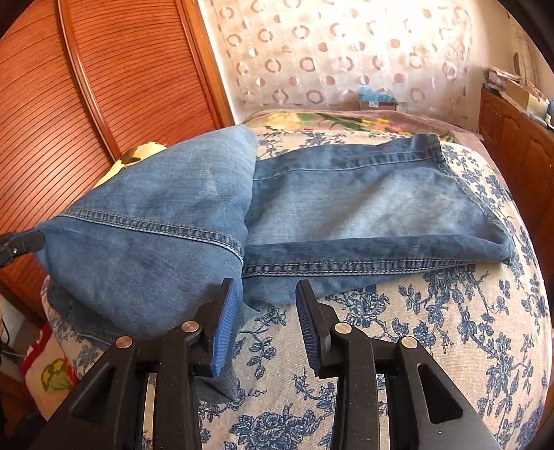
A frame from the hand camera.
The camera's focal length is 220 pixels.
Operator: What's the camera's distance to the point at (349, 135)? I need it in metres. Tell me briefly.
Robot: Relative to the camera, the point at (349, 135) sits at a depth of 0.339 m.
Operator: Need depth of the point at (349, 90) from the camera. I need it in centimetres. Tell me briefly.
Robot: Along the camera's viewing axis, the point at (349, 90) is 163.2 cm out.
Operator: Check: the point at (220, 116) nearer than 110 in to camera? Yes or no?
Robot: Yes
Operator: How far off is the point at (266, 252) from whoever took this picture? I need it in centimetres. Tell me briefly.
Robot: The distance between the lens and the point at (266, 252) is 17.7 cm.
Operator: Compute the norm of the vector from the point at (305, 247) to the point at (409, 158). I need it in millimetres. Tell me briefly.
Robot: The distance separating the point at (305, 247) and the point at (409, 158) is roughly 199 mm.
